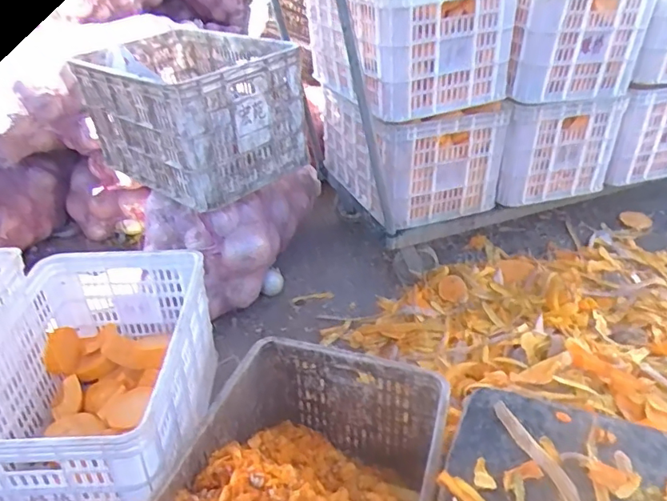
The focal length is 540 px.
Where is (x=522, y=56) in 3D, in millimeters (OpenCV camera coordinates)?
(448, -459, 1270)

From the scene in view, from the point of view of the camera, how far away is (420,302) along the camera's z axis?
4.752 ft

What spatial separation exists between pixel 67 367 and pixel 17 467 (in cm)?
42.5

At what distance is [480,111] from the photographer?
130.2 cm

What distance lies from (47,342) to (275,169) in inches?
24.64

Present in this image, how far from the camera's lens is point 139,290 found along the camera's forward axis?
1.218 metres

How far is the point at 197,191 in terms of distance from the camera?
3.853ft

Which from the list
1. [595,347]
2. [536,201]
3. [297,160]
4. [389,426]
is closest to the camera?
[389,426]

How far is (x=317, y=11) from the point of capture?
1.388 meters

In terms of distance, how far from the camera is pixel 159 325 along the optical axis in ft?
4.088

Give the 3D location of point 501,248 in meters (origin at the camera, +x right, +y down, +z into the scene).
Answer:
(0.535, -0.006, 1.704)

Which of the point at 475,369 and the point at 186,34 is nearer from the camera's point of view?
the point at 475,369

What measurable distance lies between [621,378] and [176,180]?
995mm

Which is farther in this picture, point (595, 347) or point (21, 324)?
point (595, 347)

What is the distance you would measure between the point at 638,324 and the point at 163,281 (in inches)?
43.79

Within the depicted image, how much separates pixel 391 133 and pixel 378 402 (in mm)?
628

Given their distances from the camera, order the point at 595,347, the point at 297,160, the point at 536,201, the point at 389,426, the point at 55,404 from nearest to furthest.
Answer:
the point at 389,426
the point at 55,404
the point at 595,347
the point at 297,160
the point at 536,201

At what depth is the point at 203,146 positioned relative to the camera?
1172 mm

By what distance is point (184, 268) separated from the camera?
3.926 ft

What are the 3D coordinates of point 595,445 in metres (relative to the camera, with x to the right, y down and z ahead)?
(0.339, 0.252, 0.693)

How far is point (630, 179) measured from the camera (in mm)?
1548

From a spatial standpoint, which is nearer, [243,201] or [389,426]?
[389,426]

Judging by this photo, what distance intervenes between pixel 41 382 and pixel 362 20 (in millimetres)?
1012
